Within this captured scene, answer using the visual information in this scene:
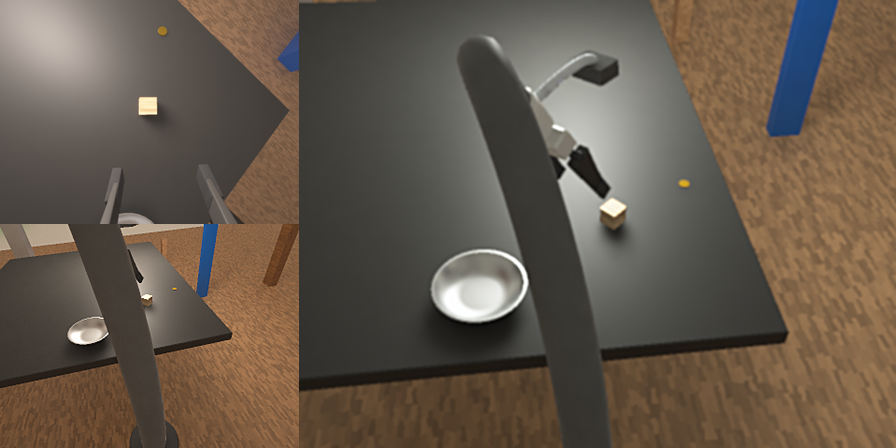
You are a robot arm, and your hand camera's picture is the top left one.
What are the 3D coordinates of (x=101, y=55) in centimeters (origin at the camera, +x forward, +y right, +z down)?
(25.9, -9.1, -10.9)

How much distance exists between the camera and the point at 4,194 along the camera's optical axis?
0.755 ft

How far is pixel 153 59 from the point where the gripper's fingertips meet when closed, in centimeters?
21.4

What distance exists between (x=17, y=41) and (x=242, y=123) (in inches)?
18.20

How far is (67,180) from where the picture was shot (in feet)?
0.799

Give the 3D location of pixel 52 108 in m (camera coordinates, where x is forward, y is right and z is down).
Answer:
(0.245, -0.175, -0.006)

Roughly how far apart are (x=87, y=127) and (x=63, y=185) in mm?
109

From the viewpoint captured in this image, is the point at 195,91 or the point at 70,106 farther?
the point at 195,91

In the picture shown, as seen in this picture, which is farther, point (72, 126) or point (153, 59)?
point (153, 59)

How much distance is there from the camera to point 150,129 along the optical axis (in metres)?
0.266

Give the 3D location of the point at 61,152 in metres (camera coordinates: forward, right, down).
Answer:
(0.244, -0.158, 0.072)

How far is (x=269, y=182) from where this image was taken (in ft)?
3.752

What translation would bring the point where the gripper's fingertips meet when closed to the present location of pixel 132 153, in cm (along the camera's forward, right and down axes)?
(12.3, -4.3, 1.9)

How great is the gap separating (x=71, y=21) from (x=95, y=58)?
0.269 ft

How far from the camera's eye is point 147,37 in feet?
0.892

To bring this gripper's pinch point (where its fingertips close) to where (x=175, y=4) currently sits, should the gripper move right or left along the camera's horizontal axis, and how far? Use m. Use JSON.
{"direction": "right", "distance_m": 0.044}

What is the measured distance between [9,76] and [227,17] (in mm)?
1478

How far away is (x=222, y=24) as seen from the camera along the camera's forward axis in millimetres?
1144

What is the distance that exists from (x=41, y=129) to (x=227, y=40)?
1.392 m

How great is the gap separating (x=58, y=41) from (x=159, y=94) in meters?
0.210

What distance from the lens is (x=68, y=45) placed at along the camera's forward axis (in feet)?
0.828

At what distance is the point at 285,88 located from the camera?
1197mm

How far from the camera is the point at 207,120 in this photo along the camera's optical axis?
28.1 cm
